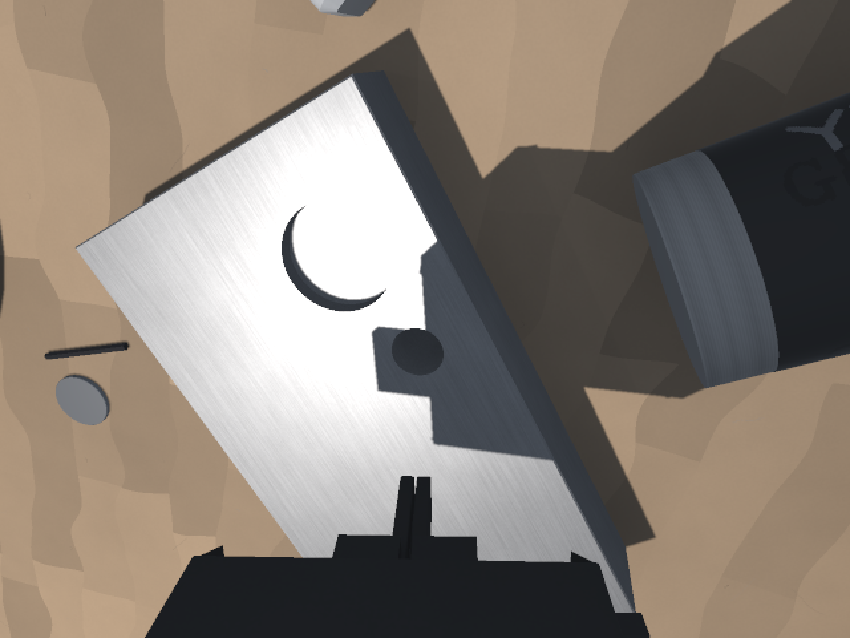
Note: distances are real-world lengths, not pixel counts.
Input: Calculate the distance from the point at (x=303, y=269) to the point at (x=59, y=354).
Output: 13 cm.
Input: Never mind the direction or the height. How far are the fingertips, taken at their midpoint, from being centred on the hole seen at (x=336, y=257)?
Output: 6 cm.
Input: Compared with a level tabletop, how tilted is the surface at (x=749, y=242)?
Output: 27°.
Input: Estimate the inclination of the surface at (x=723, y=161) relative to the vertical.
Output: 18°.
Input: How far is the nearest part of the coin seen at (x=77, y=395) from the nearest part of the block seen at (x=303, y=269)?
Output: 6 cm.
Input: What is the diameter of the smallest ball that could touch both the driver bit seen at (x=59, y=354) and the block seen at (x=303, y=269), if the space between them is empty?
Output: 4 cm.
